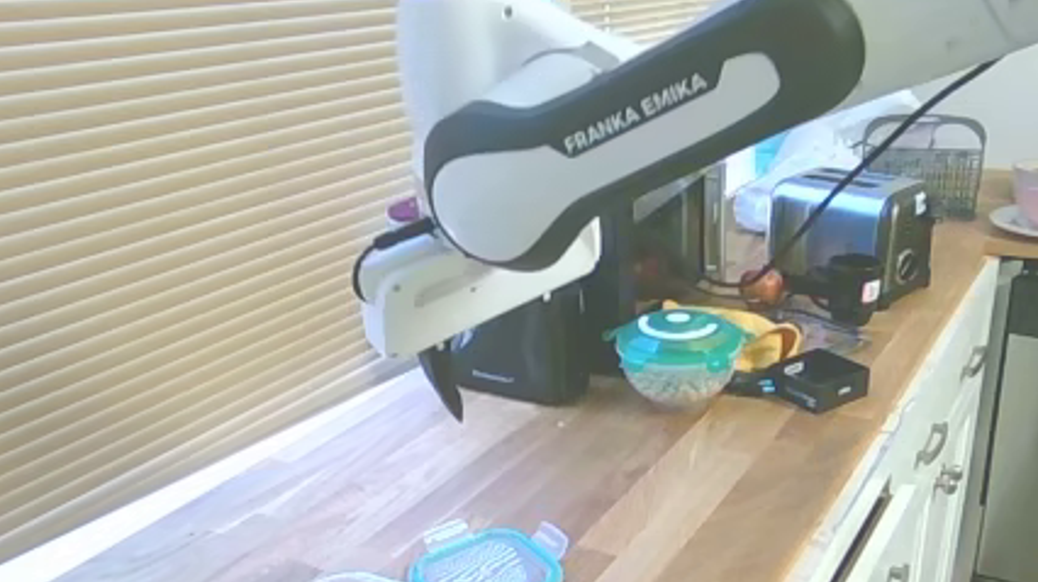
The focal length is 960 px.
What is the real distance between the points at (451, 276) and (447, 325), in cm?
3.9
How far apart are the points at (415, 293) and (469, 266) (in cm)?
4.5
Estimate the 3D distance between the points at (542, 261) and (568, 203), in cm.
4.6
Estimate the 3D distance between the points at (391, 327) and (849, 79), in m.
0.369
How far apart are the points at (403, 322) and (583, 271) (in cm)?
16.3
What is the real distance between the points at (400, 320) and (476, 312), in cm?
6.5
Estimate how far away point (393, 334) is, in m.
0.685
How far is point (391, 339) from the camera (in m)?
0.686
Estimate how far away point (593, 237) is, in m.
0.751
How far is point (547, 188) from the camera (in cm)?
49.8
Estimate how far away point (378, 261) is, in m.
0.660
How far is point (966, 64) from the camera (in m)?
0.443
